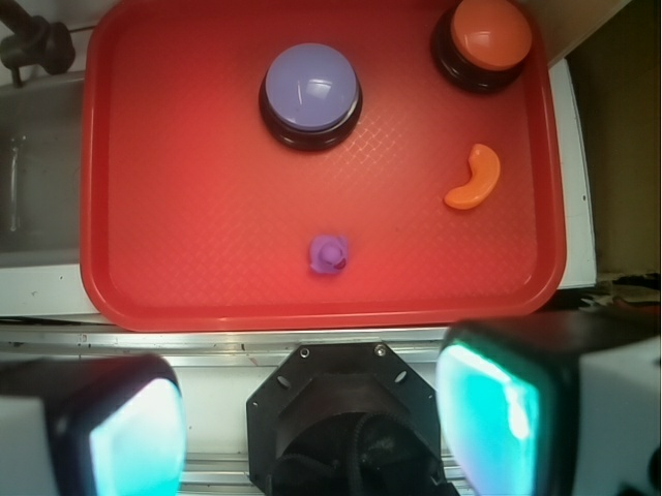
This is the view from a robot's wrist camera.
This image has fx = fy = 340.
- If this photo were rotated a full 360 degrees, would the lavender button near (311, 87) end up to the right or left of the orange crescent toy?
= left
- Putting the orange crescent toy into the spot the purple duck currently occupies means moving it which way in the image, left or right?
= left
- Treated as a south-up map, would the lavender button near (311, 87) lie to the south of the orange crescent toy?
= yes
- To give the orange button near (491, 34) more sideways clearance from the purple duck, which way should the orange button near (491, 34) be slid in the image, right or left?
= right
- Moving a pointer leftward across the image, is the lavender button near (311, 87) reached after the orange button near (491, 34)?
= yes
